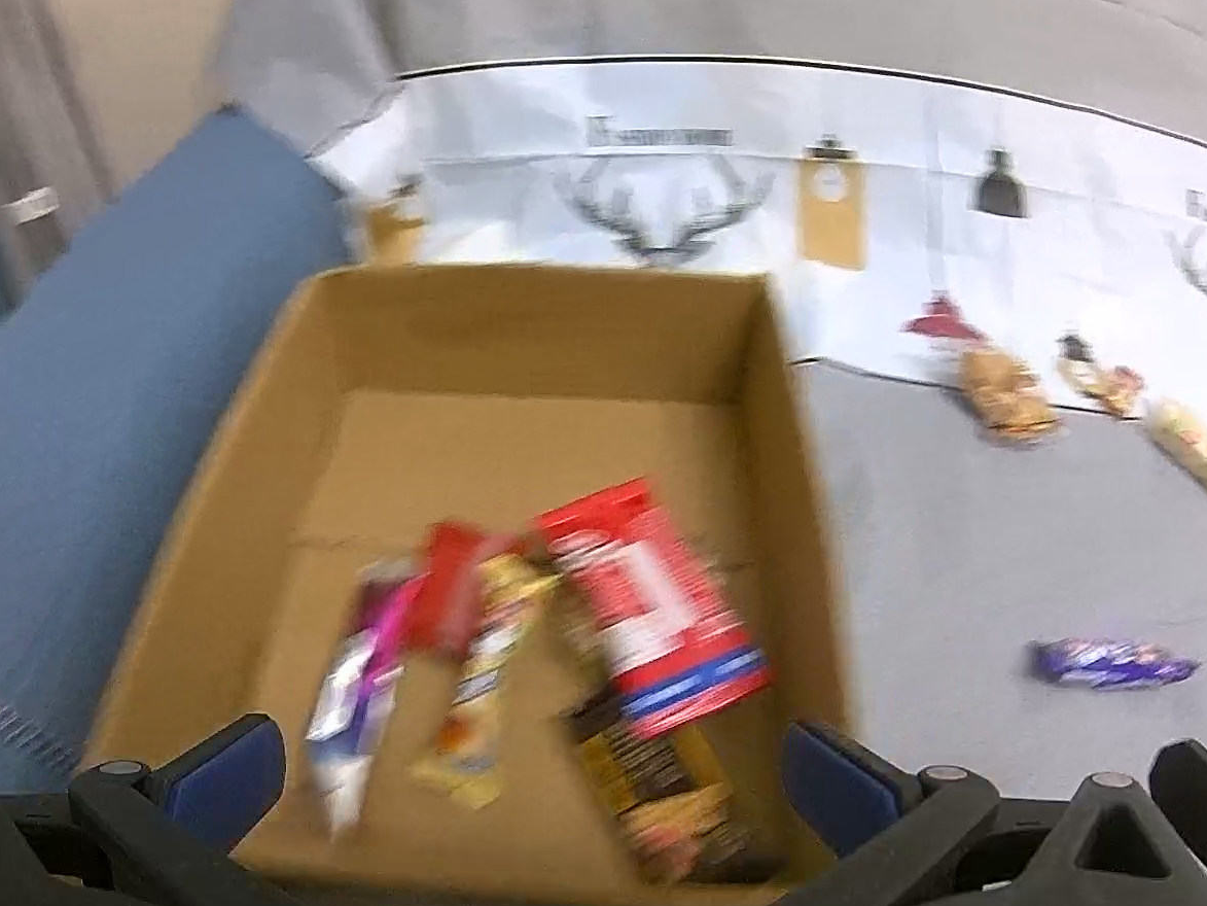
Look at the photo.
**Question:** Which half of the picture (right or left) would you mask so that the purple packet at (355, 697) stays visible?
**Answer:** right

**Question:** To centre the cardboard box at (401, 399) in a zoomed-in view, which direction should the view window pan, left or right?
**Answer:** left

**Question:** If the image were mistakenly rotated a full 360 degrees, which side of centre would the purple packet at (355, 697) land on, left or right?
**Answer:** left

